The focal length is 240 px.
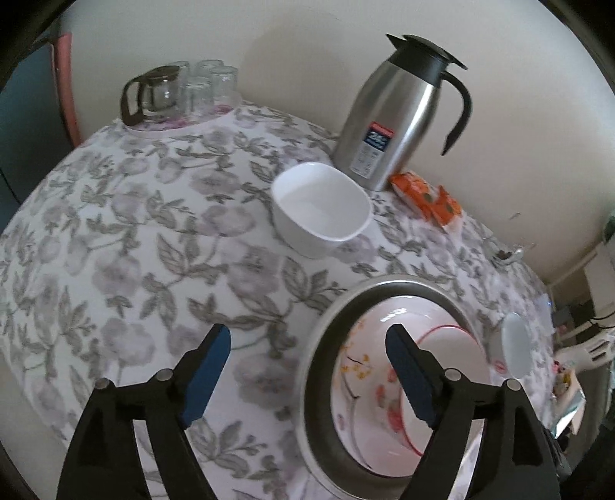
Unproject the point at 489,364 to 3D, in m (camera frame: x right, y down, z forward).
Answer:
(0.298, 0.164, 0.274)

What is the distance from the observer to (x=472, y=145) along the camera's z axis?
37.1cm

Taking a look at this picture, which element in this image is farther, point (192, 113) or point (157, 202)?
point (192, 113)

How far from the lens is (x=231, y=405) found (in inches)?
7.25

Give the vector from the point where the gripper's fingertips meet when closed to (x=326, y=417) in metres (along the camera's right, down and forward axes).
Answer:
(0.015, 0.079, 0.018)

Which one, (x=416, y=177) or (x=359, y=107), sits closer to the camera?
(x=359, y=107)

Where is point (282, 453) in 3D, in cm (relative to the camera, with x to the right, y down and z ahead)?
(-2.3, 18.0, 17.1)

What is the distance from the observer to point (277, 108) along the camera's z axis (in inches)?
18.40

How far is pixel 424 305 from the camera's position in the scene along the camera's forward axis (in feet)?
0.73

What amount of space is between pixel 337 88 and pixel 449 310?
1.523 feet

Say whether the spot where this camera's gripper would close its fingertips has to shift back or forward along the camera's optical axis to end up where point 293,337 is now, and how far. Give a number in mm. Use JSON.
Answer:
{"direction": "forward", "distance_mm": 102}

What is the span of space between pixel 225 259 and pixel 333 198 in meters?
0.16

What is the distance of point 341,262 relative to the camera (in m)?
0.29

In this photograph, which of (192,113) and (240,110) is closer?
(192,113)

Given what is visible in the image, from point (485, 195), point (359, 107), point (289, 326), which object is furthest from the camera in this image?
point (485, 195)

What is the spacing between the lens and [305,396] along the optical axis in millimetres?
152

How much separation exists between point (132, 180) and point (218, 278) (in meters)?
0.23

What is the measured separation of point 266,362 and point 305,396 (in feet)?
0.24

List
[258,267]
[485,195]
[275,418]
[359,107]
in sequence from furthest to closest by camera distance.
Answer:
1. [485,195]
2. [359,107]
3. [258,267]
4. [275,418]

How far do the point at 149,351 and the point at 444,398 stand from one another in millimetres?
240

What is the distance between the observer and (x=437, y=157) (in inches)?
17.00

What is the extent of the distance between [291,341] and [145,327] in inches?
6.04

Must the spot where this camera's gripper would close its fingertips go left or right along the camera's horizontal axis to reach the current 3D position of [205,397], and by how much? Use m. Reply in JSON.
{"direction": "left", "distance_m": 0.037}

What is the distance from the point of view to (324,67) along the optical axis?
362 mm

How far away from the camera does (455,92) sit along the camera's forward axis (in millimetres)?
303

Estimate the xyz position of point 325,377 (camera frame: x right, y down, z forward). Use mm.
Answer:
(14, 85, 164)

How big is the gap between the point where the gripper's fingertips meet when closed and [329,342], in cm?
5.7
